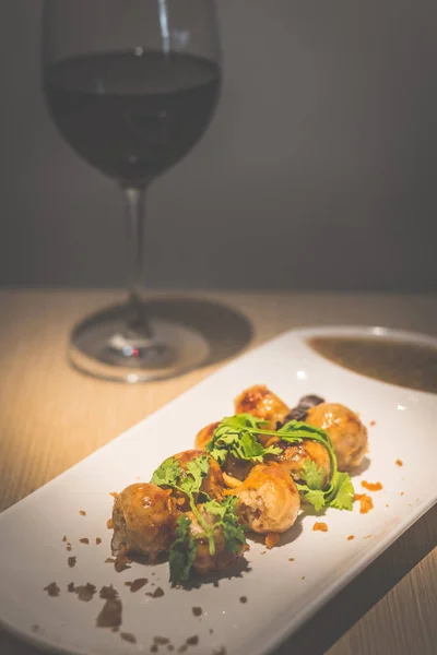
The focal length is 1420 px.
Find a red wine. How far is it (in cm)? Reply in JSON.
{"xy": [133, 109], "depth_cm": 69.6}
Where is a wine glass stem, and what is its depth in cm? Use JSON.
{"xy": [136, 258], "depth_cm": 78.3}
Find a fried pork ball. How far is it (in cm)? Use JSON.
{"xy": [143, 521], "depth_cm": 55.1}
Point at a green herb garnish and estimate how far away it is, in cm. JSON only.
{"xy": [290, 432], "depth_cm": 60.0}
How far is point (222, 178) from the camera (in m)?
0.91
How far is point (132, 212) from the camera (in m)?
0.77
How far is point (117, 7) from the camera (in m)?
0.71
